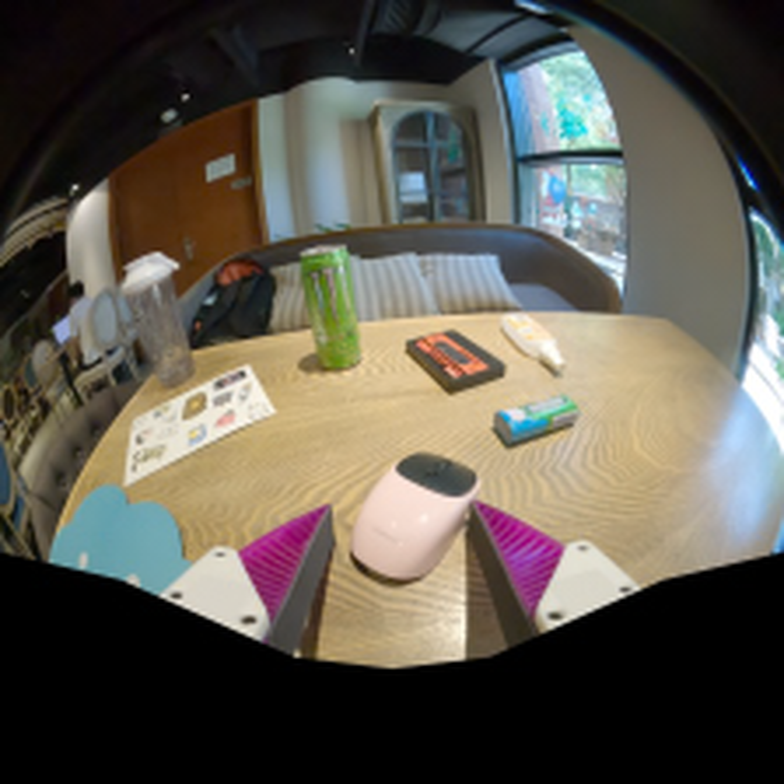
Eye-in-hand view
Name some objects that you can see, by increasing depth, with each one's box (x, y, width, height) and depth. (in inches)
1. pink computer mouse: [350, 452, 130, 129], 6.4 in
2. clear plastic cup: [122, 252, 74, 136], 12.5 in
3. green drink can: [301, 245, 59, 126], 12.9 in
4. white sticker sheet: [126, 364, 150, 122], 13.8 in
5. white glue bottle: [500, 312, 67, 62], 15.8 in
6. striped pillow: [420, 252, 102, 63], 43.8 in
7. striped pillow: [350, 252, 91, 70], 43.8 in
8. black backpack: [189, 259, 87, 91], 44.7 in
9. striped pillow: [270, 262, 42, 70], 46.9 in
10. glass door cabinet: [371, 102, 112, 122], 76.5 in

